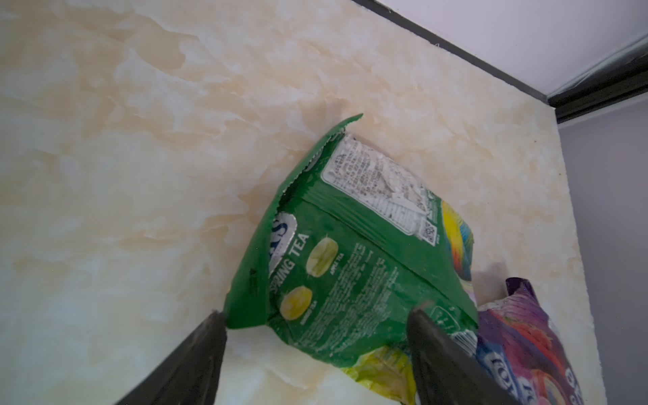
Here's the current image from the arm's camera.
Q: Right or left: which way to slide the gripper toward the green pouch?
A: right
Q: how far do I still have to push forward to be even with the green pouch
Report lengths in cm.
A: 2.3 cm
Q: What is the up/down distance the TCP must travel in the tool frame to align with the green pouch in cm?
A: up by 1.7 cm
